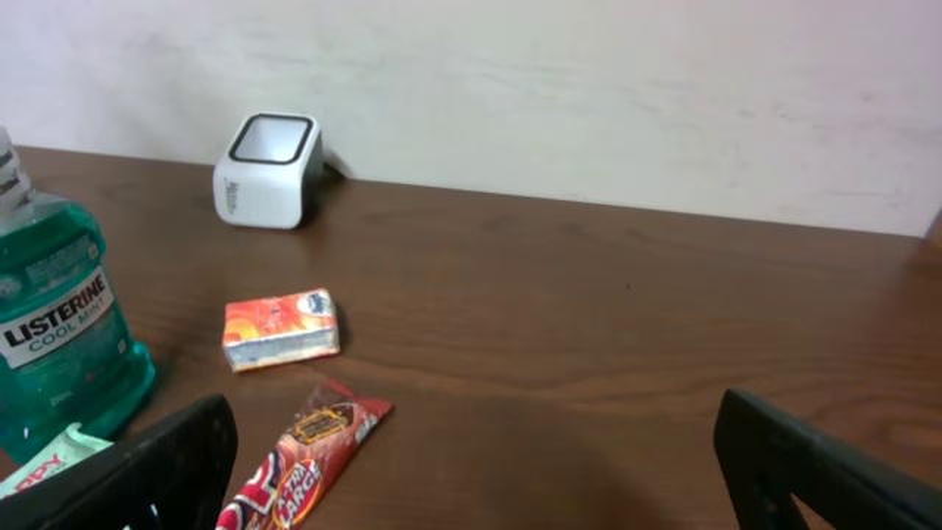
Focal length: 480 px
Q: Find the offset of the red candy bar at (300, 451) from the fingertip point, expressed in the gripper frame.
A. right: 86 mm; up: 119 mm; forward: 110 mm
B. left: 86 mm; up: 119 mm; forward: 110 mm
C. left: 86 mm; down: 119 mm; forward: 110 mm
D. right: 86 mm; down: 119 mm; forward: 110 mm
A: C
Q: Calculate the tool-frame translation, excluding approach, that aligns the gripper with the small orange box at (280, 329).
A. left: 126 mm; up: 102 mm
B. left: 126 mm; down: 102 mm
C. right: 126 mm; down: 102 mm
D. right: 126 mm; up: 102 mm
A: B
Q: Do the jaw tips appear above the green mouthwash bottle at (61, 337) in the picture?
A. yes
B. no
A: B
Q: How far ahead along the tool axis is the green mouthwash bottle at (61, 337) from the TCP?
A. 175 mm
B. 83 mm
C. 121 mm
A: C
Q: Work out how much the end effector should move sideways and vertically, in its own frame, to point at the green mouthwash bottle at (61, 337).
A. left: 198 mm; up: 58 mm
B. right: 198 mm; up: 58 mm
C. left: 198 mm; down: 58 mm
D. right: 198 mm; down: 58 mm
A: C
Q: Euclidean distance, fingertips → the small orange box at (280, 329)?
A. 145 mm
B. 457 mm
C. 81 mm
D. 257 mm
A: D
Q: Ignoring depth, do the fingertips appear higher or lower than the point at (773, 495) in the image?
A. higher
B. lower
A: A
